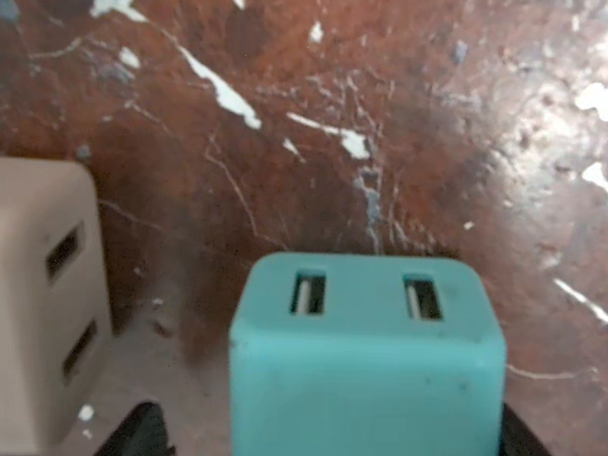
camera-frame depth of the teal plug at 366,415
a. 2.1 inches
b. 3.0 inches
b
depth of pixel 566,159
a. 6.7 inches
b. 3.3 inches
b
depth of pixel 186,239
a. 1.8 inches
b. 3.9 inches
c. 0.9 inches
b
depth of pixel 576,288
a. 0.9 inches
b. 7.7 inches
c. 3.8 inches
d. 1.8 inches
c
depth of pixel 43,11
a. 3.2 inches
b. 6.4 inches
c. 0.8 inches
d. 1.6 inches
a
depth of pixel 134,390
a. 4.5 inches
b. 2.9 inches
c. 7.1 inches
a
